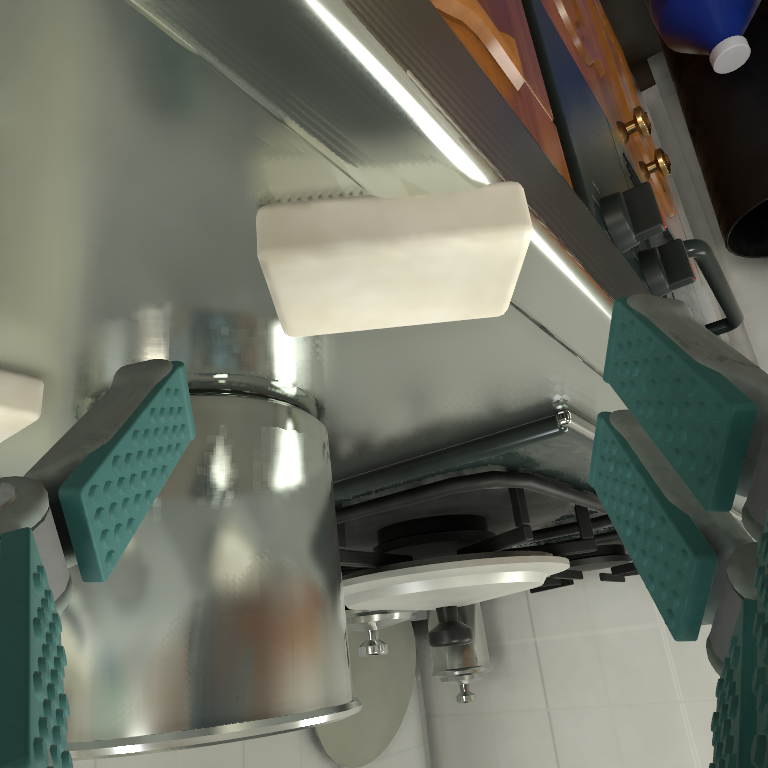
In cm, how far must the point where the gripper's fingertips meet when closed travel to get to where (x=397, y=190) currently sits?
5.3

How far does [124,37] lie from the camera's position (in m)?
0.106

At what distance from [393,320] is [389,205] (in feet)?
0.117

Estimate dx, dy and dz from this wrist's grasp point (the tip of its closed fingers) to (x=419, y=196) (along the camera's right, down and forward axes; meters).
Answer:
(0.006, -0.050, 0.016)

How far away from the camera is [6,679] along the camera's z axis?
0.213ft

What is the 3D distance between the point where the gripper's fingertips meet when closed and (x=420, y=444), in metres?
0.205

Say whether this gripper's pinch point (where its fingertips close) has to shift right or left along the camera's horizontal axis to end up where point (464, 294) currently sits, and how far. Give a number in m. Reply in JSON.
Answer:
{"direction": "right", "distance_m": 0.018}

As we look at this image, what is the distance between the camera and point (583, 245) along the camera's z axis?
20.2 cm

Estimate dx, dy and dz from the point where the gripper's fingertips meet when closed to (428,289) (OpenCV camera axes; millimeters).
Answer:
(9, -31, 30)

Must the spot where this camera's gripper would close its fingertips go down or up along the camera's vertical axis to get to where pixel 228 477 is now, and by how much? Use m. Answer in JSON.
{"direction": "down", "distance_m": 0.024}

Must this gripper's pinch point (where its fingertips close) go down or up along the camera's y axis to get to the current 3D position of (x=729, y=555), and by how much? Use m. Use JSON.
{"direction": "down", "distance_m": 0.020}

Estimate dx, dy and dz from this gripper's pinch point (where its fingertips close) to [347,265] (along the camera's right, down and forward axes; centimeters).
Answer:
(-1.0, -3.4, 1.6)

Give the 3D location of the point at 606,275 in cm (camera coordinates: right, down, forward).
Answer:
(7.5, -3.6, 21.8)

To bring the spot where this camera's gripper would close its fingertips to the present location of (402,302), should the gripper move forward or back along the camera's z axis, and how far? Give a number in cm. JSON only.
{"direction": "forward", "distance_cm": 3.4}

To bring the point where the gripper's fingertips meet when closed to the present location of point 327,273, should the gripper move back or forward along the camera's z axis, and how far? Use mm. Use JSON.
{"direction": "forward", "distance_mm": 18}

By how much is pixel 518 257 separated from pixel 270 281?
58 mm

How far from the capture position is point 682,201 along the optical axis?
1.080 meters

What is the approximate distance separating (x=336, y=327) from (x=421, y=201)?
4.3 cm

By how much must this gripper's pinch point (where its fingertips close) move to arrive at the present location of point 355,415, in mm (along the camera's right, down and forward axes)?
(-14, 6, 153)

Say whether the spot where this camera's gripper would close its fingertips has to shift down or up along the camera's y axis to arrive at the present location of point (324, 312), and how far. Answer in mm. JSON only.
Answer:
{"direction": "up", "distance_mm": 26}
